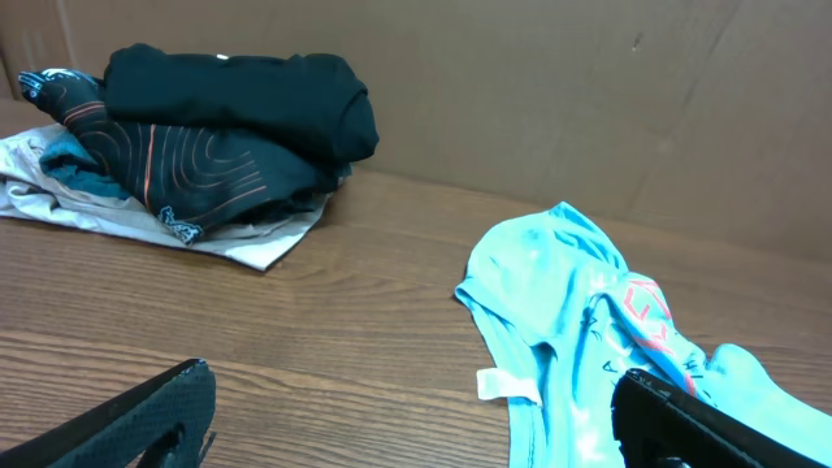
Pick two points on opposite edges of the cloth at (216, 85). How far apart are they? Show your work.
True size ≈ 23.7 cm
Endpoints: (109, 63), (371, 117)
Size in the image = √((371 − 109)² + (117 − 63)²) = 268 px
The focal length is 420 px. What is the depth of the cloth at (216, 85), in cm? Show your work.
Distance = focal length × true size ÷ size in the image = 420 × 23.7 ÷ 268 = 37.1 cm
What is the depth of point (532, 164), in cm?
61.2
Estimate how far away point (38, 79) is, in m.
0.36
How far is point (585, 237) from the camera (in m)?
0.53
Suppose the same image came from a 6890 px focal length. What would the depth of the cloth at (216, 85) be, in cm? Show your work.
Distance = focal length × true size ÷ size in the image = 6890 × 23.7 ÷ 268 = 609.3 cm
